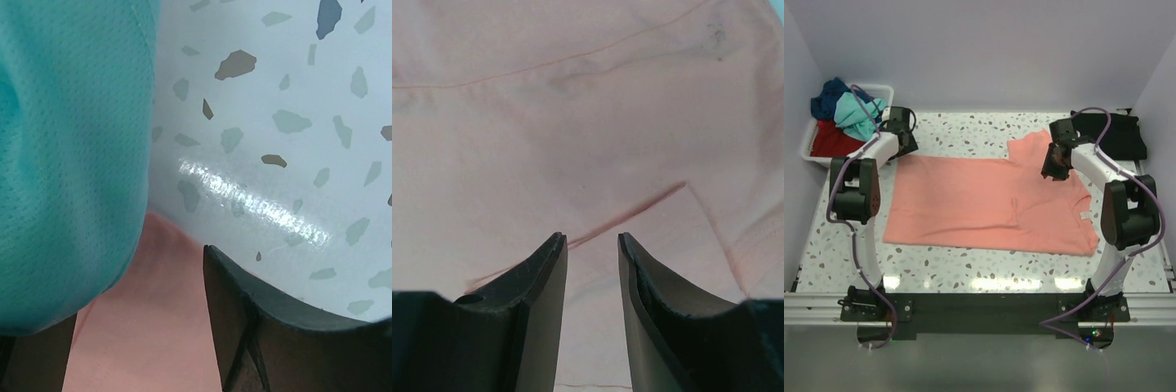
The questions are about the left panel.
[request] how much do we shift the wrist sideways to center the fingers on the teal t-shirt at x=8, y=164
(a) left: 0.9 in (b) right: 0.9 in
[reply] a
